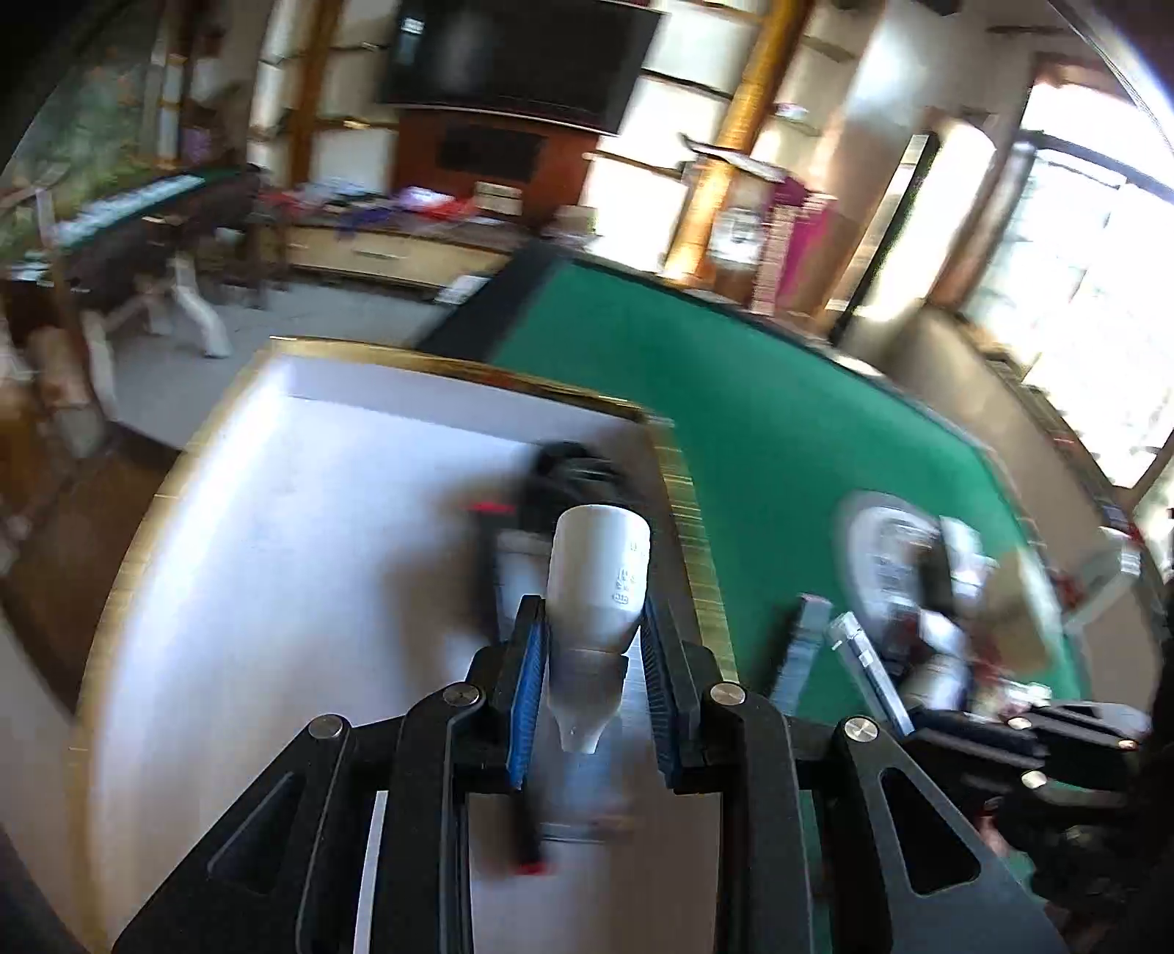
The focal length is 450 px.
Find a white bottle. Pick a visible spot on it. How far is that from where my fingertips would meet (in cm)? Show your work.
Where the fingertips would meet: at (587, 616), depth ≈ 13.1 cm
White bottle: at (596, 584), depth ≈ 10.6 cm
Forward = object depth − fingertip depth = 10.6 − 13.1 = -2.5 cm
Right of the fingertips ≈ 0.2 cm
Down from the fingertips ≈ -1.4 cm
Distance = √(forward² + right² + down²) = √((-2.5)² + 0.2² + (-1.4)²) = 2.9 cm
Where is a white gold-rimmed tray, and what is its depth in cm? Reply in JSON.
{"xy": [295, 574], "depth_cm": 17.3}
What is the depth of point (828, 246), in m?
1.626
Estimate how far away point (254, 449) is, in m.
0.196
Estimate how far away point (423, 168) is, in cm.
165.8
